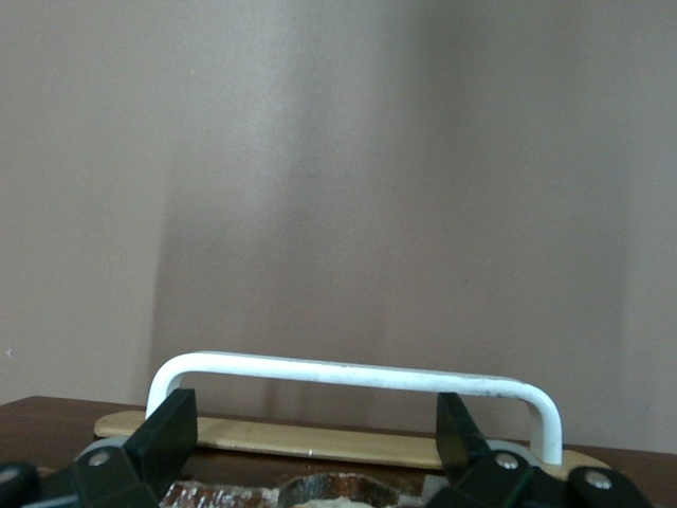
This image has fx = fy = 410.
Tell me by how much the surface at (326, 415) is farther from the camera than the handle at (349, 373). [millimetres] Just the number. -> 154
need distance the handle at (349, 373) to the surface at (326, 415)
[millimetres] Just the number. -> 172
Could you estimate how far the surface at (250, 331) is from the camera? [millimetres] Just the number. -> 310
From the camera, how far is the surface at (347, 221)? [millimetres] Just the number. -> 311
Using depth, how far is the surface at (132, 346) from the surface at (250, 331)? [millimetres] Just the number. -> 91
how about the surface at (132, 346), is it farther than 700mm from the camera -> no
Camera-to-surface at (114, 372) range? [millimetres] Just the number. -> 311
